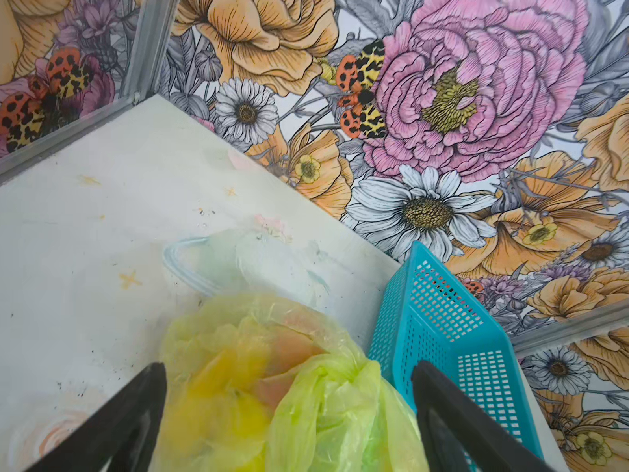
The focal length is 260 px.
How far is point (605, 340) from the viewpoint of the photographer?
0.773 meters

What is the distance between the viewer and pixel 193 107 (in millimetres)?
517

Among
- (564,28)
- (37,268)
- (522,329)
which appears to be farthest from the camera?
(522,329)

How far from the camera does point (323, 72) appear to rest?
0.470 m

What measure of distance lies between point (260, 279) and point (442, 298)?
40.0 centimetres

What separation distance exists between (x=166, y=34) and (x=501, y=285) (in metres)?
0.939

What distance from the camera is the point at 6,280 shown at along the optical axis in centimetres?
20.9

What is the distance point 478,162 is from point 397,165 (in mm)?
154

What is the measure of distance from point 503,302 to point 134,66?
3.381 feet

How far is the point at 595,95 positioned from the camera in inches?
18.77

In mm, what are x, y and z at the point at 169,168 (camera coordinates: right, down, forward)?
(-227, -98, 392)

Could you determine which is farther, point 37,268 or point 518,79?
point 518,79

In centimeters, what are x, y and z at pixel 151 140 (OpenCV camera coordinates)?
(-26.2, -14.3, 39.9)

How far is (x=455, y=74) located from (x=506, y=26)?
0.081m

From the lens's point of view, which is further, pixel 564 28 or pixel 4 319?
pixel 564 28

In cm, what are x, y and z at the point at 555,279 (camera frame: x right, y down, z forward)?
(60.2, 10.1, 73.4)

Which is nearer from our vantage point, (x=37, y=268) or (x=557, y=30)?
(x=37, y=268)

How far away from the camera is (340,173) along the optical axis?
0.589 metres

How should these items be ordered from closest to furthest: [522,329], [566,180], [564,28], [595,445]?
[564,28], [566,180], [595,445], [522,329]

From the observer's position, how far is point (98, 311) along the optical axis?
0.242m

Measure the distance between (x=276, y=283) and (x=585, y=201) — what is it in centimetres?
65.1

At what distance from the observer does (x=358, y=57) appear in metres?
0.453

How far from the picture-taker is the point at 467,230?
0.659 m
